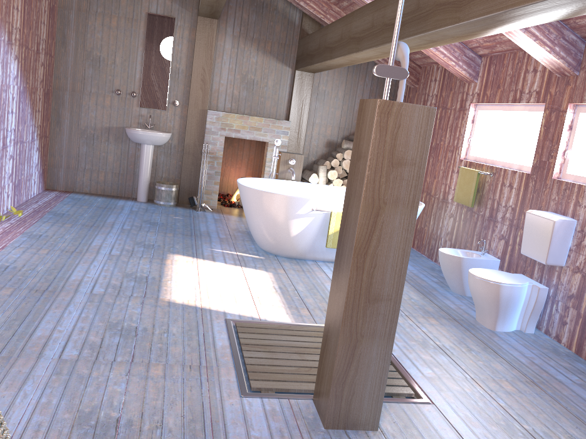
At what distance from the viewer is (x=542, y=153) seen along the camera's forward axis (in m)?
4.54

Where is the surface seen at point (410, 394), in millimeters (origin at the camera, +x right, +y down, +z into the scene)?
(625, 928, 2972)

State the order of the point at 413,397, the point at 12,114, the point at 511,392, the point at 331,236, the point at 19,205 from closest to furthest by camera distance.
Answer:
the point at 413,397 → the point at 511,392 → the point at 331,236 → the point at 12,114 → the point at 19,205

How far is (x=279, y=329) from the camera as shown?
11.8ft

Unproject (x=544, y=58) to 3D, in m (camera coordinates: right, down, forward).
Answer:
(1.92, -1.23, 4.26)

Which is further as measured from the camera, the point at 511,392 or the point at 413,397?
the point at 511,392

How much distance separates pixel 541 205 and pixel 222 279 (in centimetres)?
263

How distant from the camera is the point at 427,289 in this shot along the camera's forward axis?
5.07m

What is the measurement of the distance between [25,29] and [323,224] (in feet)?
12.0

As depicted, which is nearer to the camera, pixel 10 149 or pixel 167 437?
pixel 167 437

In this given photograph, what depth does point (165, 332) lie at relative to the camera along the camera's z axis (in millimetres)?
3312

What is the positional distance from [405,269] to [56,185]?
19.9 ft

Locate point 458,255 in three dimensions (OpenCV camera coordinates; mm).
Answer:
(1523, 329, 5153)

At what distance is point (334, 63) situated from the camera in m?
5.94

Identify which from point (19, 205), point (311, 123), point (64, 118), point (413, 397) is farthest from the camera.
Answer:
point (311, 123)

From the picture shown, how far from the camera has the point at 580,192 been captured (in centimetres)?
407

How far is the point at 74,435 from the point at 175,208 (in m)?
5.06

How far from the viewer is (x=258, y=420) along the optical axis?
99.0 inches

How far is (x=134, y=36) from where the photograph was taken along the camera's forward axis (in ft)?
23.2

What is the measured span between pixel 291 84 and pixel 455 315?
14.1 ft

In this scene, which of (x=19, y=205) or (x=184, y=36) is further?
(x=184, y=36)

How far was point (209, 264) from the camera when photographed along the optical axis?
191 inches

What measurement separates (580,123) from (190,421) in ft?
11.8
